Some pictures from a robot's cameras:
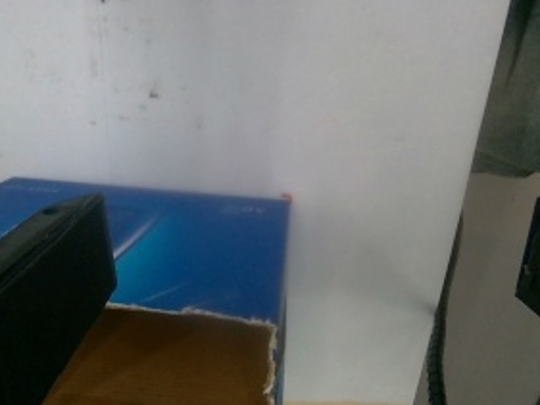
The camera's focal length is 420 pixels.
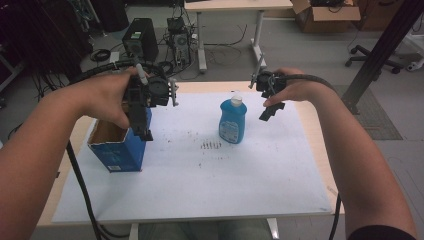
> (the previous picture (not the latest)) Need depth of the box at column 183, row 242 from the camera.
about 27.4 centimetres
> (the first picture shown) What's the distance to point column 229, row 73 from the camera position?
about 32.0 centimetres
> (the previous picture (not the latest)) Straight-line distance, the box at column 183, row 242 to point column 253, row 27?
about 16.6 centimetres
